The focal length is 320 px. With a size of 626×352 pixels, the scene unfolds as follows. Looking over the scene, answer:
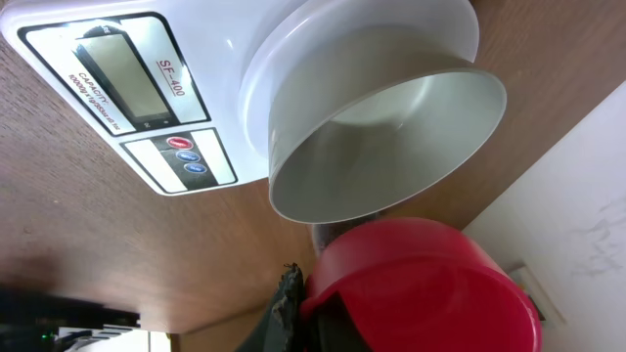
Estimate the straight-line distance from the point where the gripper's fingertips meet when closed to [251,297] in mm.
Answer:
676

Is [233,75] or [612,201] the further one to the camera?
[612,201]

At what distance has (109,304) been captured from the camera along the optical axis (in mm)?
455

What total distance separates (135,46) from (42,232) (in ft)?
0.706

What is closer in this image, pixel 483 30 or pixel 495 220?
pixel 483 30

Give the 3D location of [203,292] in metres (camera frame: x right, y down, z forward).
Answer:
(-0.191, 0.202, 0.550)

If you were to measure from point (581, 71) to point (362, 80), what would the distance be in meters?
0.351

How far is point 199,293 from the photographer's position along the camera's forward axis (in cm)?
54.7

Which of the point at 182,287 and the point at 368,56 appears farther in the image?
the point at 182,287

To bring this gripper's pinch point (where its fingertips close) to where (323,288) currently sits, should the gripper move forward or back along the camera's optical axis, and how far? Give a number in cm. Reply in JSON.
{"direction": "back", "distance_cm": 1.9}

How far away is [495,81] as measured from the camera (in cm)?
12.6

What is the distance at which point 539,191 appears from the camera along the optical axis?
0.562 m

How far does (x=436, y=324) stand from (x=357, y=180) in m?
0.115

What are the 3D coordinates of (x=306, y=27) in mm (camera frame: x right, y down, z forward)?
(-3, -63, 134)

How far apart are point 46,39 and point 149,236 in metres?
0.234

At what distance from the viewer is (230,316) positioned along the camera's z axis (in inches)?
31.89

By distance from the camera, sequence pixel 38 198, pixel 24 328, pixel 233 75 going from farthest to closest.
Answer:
pixel 24 328, pixel 38 198, pixel 233 75

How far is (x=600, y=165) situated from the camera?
1.459 ft

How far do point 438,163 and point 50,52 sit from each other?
0.661 ft

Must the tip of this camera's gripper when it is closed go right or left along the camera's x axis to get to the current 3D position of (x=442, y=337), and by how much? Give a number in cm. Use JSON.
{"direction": "right", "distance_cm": 4.6}

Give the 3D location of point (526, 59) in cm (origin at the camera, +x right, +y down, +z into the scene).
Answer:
(18.9, -10.4, 27.9)

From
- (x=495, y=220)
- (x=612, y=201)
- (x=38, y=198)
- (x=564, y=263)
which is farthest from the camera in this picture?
(x=495, y=220)

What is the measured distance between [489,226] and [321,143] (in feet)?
2.263

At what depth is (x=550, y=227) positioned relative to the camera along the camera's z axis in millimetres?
568

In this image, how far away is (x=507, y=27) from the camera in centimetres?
23.6

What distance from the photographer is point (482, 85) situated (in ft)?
0.460

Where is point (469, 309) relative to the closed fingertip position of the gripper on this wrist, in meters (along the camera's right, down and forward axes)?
(0.053, 0.011, 0.010)
